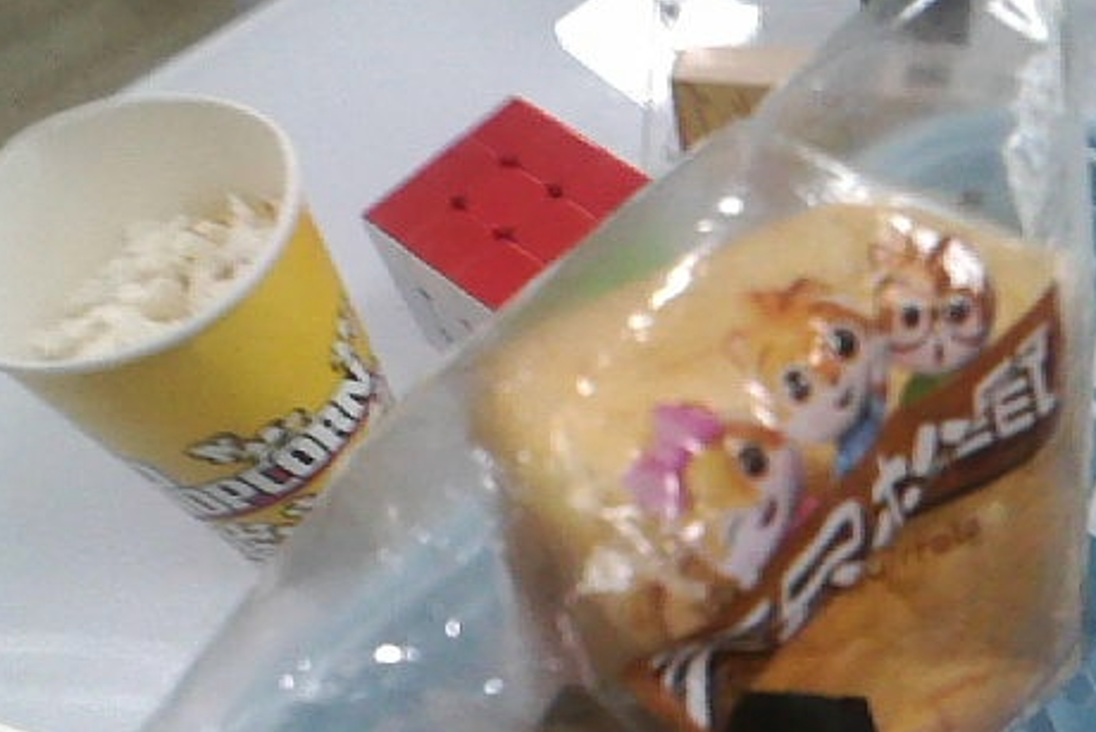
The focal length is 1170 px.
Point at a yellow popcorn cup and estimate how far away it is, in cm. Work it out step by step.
Pixel: (239, 404)
Edges: (81, 427), (287, 141)
Size in the image = sqrt((287 - 81)^2 + (427 - 141)^2) = 352 px
Actual size: about 11.4 cm
Distance from the camera = focal length * actual size / size in the image = 1170 * 11.4 / 352 = 37.9 cm
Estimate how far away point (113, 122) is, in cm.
39.5
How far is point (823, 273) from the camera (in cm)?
12.0
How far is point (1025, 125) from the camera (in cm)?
13.4
